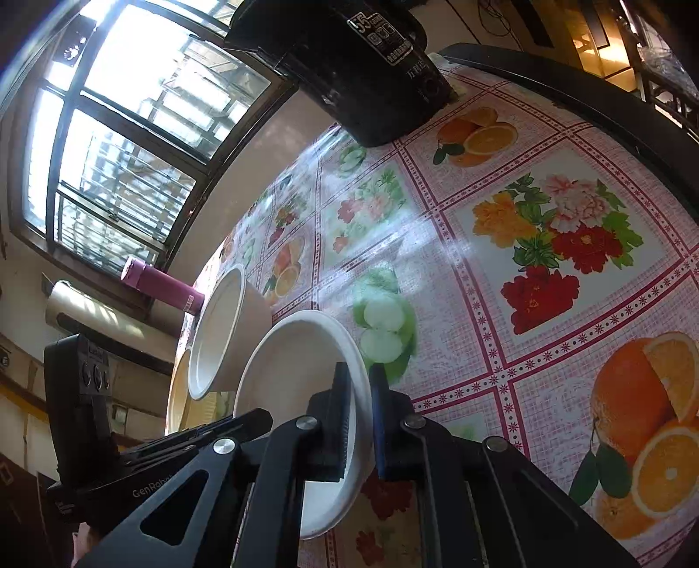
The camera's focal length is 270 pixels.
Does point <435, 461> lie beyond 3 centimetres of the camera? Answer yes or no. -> yes
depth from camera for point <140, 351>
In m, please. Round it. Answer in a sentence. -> The estimated depth of point <140, 351> from the camera is 1.48 metres.
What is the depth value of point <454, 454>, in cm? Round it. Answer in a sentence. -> From the viewpoint of this photo, point <454, 454> is 6 centimetres away.
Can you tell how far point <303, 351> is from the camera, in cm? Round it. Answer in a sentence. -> The estimated depth of point <303, 351> from the camera is 17 centimetres.
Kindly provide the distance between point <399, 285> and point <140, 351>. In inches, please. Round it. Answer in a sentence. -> The distance of point <399, 285> from point <140, 351> is about 83 inches.
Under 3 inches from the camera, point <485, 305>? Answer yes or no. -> no
